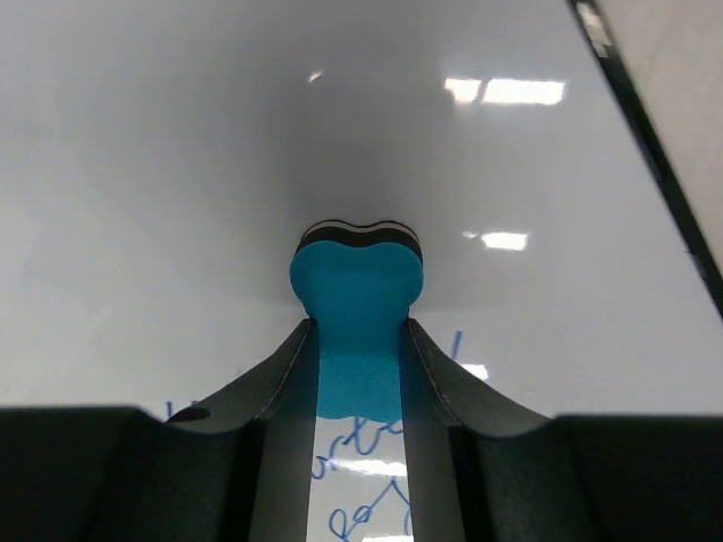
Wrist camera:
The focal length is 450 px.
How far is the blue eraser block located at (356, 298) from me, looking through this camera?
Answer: 5.5 in.
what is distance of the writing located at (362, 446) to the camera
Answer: 8.0 in.
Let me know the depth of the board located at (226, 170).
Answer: 5.7 in.
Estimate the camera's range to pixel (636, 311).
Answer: 6.3 in.
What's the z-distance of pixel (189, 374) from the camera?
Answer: 7.3 in.
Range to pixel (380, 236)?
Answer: 5.4 in.
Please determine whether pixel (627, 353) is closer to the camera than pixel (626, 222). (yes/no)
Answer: No.
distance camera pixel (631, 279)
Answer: 6.1 in.
